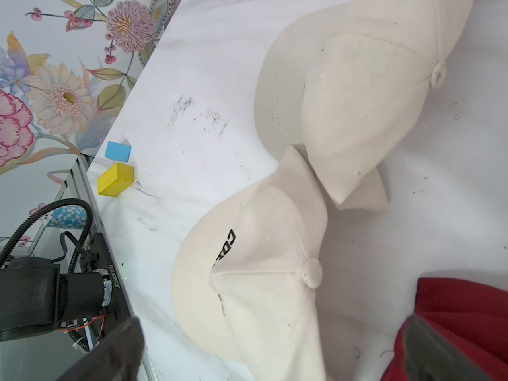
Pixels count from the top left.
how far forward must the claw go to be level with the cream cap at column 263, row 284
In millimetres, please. About 52 millimetres
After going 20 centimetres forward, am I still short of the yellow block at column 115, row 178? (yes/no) Yes
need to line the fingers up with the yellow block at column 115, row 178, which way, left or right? Left
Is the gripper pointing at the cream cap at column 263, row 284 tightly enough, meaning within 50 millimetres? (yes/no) Yes
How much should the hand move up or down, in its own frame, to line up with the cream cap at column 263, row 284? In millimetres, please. Down 31 millimetres
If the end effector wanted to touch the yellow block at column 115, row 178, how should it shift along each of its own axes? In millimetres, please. Left 261 millimetres; down 101 millimetres; forward 330 millimetres
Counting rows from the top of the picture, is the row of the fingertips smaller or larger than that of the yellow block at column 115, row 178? Larger
